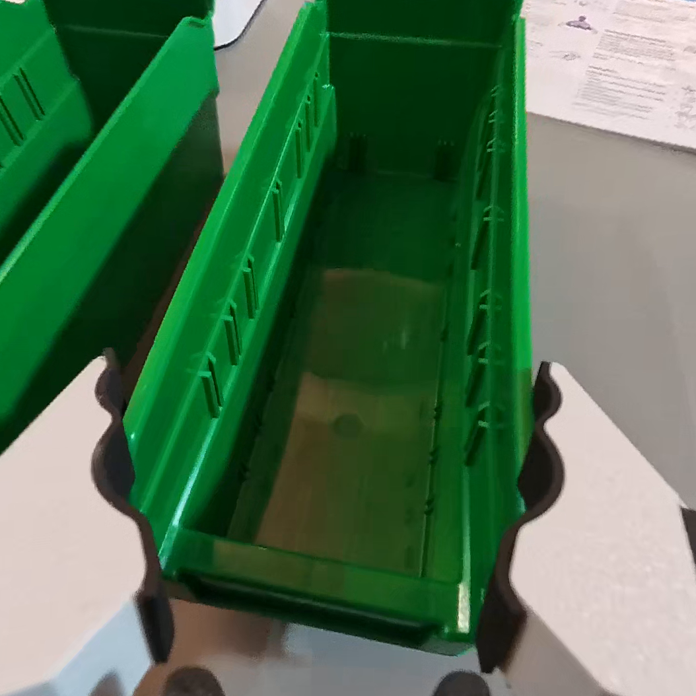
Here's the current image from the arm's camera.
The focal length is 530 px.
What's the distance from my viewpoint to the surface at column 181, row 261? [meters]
0.306

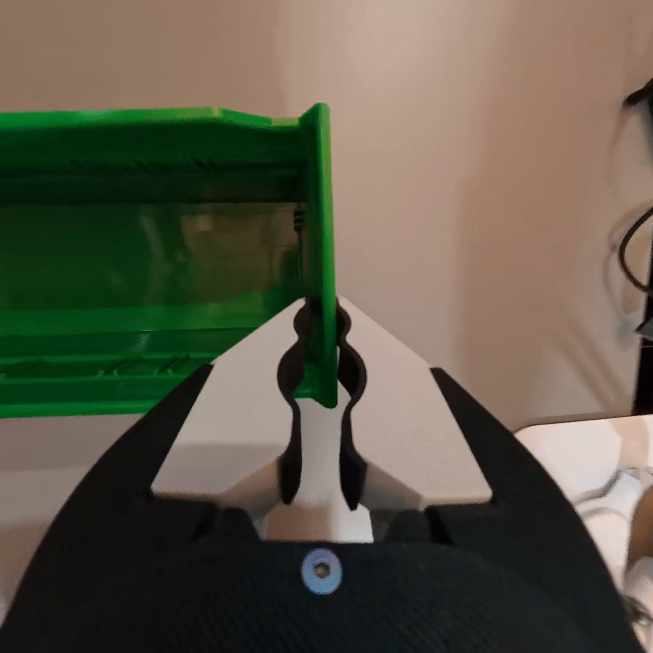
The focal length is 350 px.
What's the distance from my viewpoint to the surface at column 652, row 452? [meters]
0.299

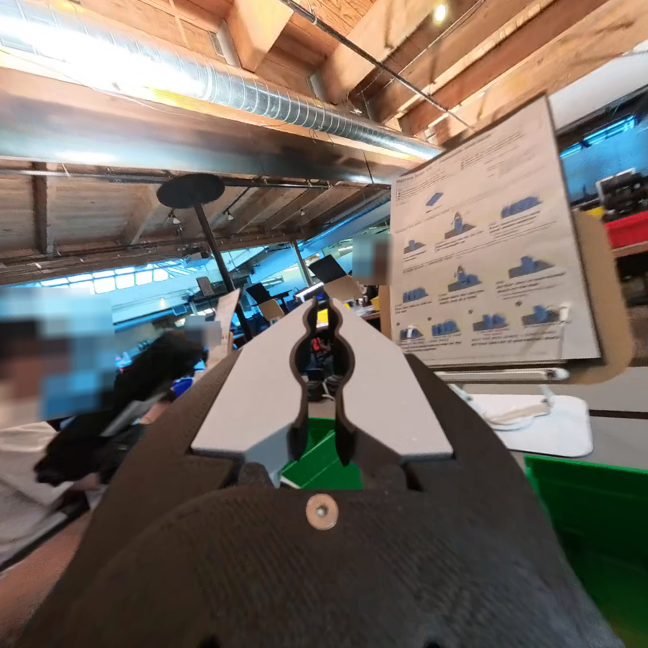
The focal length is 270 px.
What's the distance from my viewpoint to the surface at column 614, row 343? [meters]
0.326

